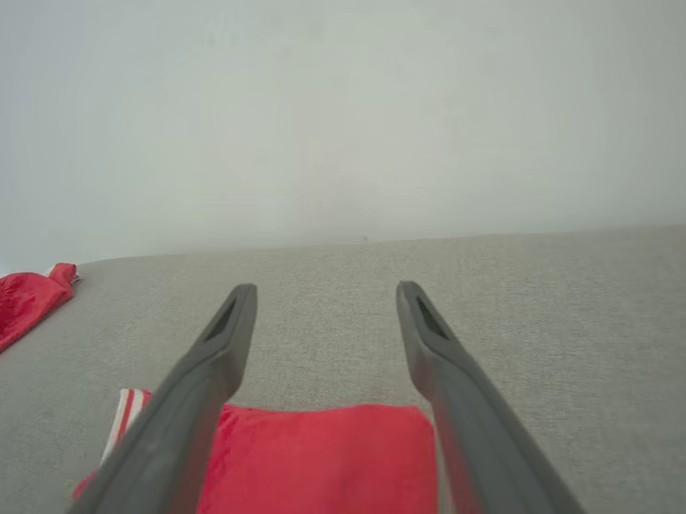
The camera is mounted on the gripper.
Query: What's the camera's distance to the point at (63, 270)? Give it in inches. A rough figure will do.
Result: Approximately 20 inches
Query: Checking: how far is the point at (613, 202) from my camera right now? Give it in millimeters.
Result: Approximately 492 millimeters
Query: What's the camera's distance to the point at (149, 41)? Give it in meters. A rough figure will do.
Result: Approximately 0.48 meters
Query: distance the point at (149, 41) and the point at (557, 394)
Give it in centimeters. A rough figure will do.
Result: Approximately 62 centimeters
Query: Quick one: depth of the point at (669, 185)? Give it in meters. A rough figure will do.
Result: Approximately 0.46 meters
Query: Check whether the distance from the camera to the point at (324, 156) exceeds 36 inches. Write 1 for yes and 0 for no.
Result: 0
